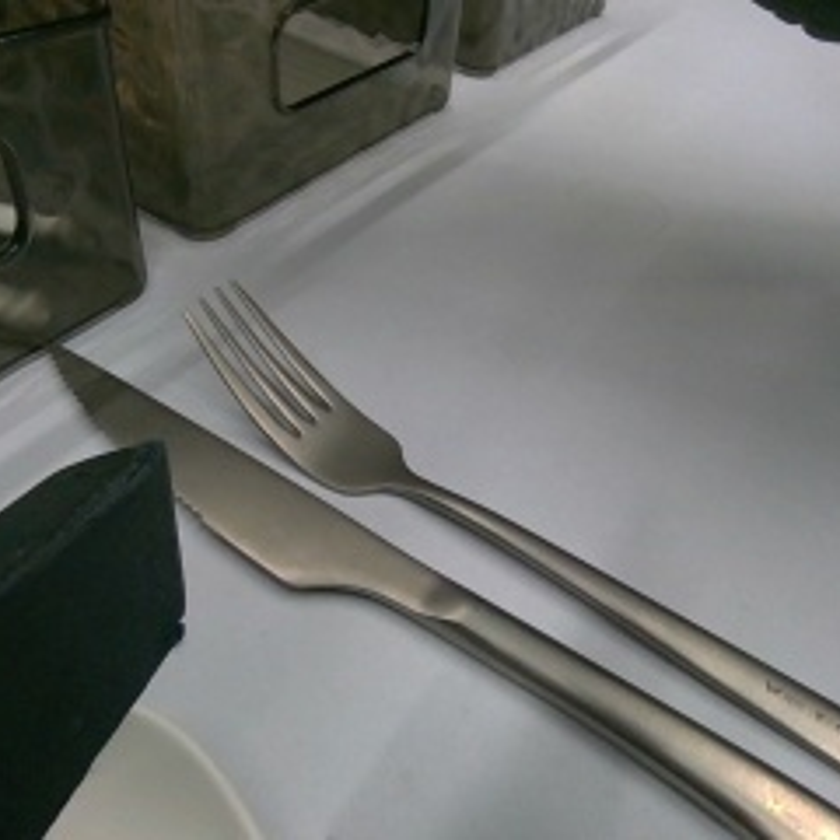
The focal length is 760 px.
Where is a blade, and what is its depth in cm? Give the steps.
Position in the image: (260, 512)
Edges: (209, 527), (251, 459)
Size in the image = √((251 - 209)² + (527 - 459)²) = 80 px
Real size ≈ 1.9 cm
Depth = focal length · real size / size in the image = 760 · 1.9 / 80 = 18.1 cm
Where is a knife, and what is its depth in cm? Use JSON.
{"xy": [302, 540], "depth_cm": 16.9}
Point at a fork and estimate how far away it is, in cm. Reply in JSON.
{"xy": [316, 428], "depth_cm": 19.4}
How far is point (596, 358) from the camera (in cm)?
23.3
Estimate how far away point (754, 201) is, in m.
0.318
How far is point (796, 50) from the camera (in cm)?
45.1
